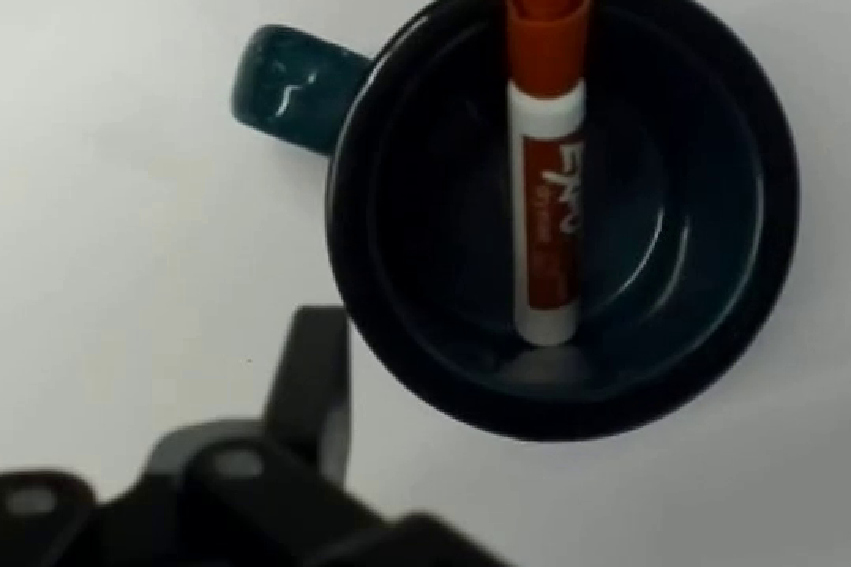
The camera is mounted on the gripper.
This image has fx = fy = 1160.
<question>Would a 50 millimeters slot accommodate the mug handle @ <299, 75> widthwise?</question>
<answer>yes</answer>
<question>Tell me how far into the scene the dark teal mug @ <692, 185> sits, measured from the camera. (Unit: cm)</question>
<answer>30.3 centimeters</answer>
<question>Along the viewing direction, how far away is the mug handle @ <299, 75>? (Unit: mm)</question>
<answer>256 millimeters</answer>
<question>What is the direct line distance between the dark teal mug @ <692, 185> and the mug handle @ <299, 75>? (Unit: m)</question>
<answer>0.110 meters</answer>
